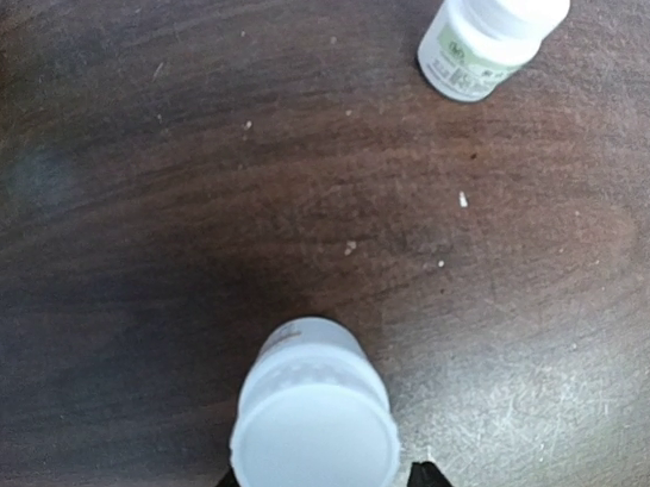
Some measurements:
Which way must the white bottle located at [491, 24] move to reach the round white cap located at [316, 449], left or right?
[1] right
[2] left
2
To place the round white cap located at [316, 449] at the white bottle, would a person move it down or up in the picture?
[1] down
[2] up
2
